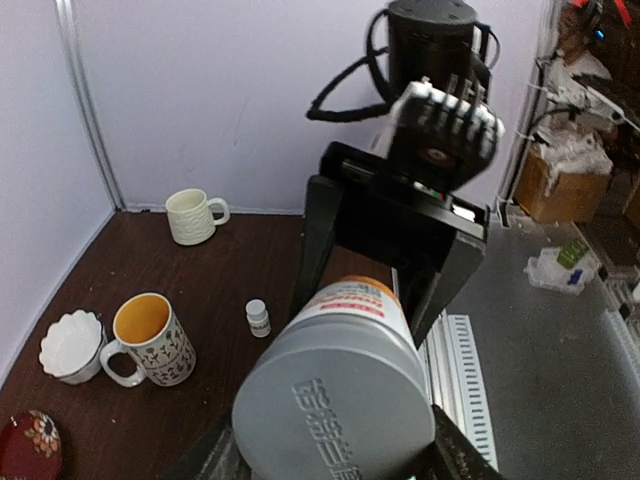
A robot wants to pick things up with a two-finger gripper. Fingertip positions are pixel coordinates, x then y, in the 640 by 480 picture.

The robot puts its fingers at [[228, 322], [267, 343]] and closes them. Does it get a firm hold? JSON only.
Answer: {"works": false, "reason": "slips"}

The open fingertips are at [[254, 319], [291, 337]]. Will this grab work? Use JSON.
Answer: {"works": false, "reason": "finger_hits_object"}

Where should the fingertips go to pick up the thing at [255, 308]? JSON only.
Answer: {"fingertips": [[242, 324], [274, 316]]}

